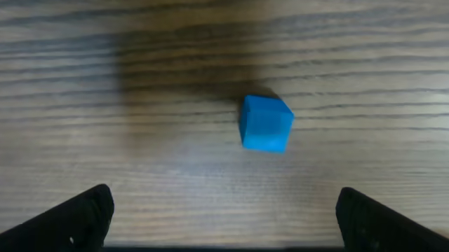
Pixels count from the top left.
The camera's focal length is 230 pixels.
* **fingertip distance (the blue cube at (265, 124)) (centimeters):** 5.0
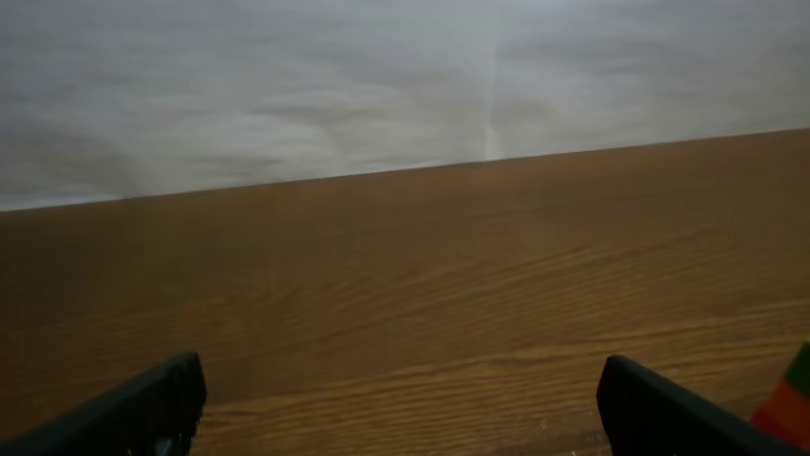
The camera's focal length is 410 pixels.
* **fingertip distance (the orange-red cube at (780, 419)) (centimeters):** 25.2
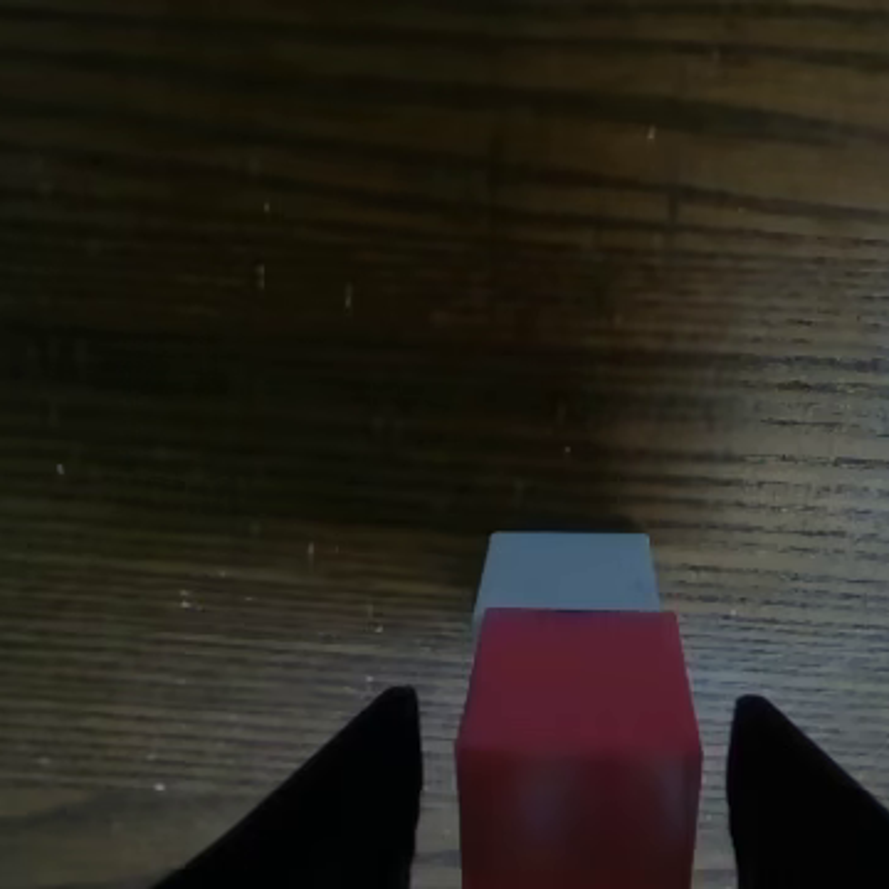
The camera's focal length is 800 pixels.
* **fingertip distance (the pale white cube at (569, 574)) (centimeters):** 2.7
